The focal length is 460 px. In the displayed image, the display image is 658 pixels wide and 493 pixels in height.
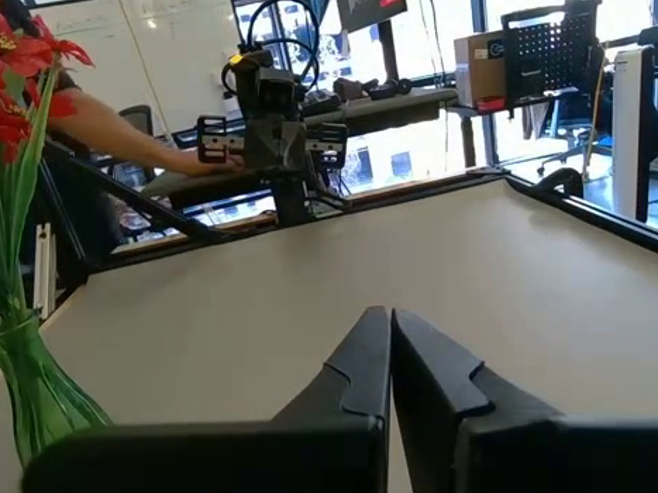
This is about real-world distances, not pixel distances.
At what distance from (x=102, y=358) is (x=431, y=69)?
3.60m

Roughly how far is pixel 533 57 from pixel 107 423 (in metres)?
2.51

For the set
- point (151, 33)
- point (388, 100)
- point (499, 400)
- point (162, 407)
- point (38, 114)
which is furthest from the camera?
point (151, 33)

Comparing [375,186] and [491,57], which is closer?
[375,186]

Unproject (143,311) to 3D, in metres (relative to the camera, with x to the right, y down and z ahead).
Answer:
(-0.236, 0.084, 0.594)

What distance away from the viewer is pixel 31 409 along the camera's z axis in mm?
307

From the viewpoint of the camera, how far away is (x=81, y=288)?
0.72 meters

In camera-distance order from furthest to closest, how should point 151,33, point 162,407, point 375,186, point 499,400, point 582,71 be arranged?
point 151,33, point 582,71, point 375,186, point 162,407, point 499,400

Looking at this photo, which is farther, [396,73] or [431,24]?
[431,24]

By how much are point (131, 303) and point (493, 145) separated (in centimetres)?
352.4

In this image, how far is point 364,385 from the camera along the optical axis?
2.64 inches

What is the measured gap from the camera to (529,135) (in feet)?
11.84

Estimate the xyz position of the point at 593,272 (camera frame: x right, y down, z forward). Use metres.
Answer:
(0.270, 0.027, 0.450)

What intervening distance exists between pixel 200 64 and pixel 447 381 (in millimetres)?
3401

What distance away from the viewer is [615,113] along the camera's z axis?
224.8 centimetres

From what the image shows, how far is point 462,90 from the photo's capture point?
253.1cm

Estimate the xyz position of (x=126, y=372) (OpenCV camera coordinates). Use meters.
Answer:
(-0.201, 0.126, 0.464)

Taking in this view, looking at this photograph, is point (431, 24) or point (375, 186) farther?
point (431, 24)

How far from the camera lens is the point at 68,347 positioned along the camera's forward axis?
547 millimetres

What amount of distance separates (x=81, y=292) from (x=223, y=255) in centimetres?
21.8

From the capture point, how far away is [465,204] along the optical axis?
2.363 ft

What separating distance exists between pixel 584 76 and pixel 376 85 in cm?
159.2

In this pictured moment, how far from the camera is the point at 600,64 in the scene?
231.0cm
